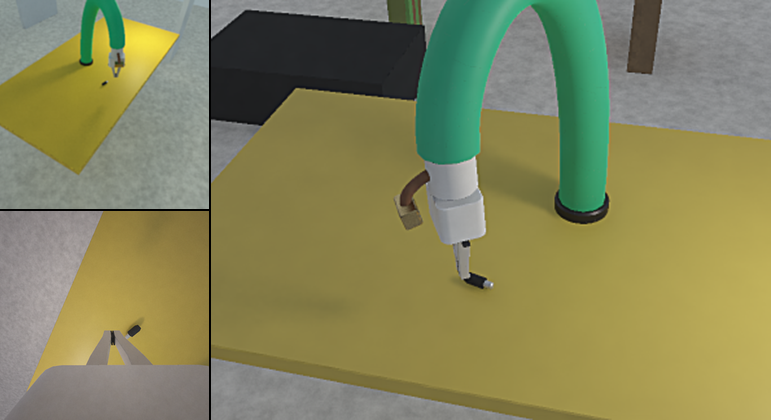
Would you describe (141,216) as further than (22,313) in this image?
No

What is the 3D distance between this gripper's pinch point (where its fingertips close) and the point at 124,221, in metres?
0.217

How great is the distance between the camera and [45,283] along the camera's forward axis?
3.546 feet

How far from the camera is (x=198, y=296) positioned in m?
0.182

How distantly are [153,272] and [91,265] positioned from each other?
0.447ft

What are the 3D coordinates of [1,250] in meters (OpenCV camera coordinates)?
(-1.302, -0.825, 1.008)

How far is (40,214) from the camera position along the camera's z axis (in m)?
0.890

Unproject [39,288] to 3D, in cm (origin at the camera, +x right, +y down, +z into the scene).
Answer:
(-90.5, -37.1, 110.6)

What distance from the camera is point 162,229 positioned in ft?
0.508

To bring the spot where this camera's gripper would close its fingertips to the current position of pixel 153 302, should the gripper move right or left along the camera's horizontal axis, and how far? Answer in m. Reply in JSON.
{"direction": "right", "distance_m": 0.107}

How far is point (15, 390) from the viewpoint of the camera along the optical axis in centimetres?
169.4

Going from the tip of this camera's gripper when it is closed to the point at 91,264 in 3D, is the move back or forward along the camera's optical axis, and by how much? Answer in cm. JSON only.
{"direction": "forward", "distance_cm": 5.5}

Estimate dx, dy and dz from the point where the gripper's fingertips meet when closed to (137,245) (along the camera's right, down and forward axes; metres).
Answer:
(0.056, -0.173, 0.041)

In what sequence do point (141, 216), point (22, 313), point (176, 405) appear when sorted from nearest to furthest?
point (176, 405)
point (141, 216)
point (22, 313)

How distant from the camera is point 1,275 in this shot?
1090 millimetres

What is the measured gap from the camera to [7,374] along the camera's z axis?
158.3cm

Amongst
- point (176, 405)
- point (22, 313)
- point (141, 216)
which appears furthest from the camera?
point (22, 313)

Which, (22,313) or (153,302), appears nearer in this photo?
(153,302)

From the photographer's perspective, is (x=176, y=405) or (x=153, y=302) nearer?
(x=176, y=405)

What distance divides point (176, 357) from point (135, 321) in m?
0.162

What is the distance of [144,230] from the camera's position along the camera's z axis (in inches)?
6.18

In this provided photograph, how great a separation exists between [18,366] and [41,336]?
2.943 ft

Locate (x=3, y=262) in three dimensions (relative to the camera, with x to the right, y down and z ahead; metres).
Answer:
(-1.320, -0.693, 1.045)

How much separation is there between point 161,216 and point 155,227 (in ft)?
0.061

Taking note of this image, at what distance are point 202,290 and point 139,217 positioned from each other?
0.670 ft

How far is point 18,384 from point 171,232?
290.2cm

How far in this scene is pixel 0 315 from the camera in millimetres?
1253
